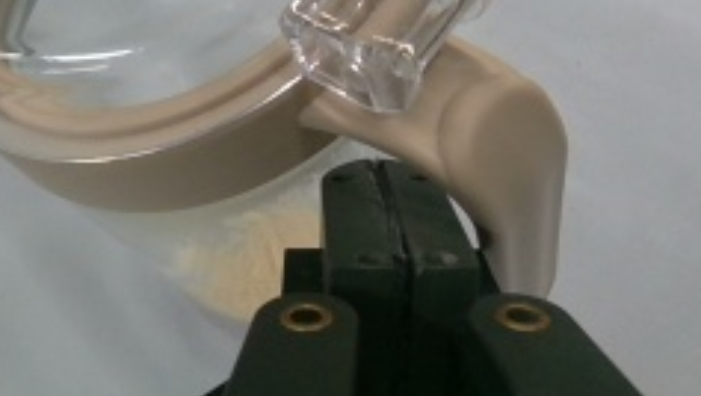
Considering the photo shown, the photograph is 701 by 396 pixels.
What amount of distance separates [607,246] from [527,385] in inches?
4.12

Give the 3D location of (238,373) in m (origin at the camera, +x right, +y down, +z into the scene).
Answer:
(-0.011, 0.017, 0.062)

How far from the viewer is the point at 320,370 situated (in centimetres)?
6.3

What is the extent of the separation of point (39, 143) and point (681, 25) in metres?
0.166

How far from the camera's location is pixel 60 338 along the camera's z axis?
0.174 meters

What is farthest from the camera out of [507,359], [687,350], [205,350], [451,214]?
[205,350]

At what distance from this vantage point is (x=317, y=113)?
8.1 cm

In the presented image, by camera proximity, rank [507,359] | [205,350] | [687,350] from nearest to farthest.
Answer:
[507,359]
[687,350]
[205,350]

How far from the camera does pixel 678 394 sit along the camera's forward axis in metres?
0.139

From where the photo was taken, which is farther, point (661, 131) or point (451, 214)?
point (661, 131)

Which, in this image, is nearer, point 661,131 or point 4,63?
point 4,63

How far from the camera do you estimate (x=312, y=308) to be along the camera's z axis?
0.073 m

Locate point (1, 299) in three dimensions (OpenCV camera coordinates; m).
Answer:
(-0.102, 0.030, 0.184)

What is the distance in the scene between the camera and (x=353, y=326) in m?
0.070

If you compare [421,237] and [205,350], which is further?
[205,350]

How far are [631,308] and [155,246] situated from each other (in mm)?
122

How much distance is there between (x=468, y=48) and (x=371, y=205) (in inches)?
0.98

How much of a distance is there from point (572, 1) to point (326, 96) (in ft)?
0.444

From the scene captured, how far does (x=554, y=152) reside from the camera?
0.071 metres

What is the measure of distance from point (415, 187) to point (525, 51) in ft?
0.349

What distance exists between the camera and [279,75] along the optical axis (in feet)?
0.261

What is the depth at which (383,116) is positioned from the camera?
0.235 ft

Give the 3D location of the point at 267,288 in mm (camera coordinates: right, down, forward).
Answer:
(-21, 23, 165)
